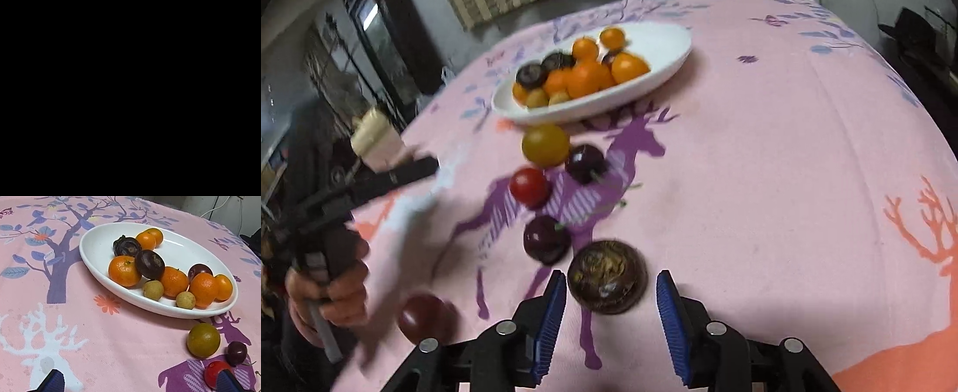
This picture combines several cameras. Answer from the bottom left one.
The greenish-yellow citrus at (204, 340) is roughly 38 millimeters across.
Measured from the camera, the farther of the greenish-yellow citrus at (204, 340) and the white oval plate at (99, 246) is the white oval plate.
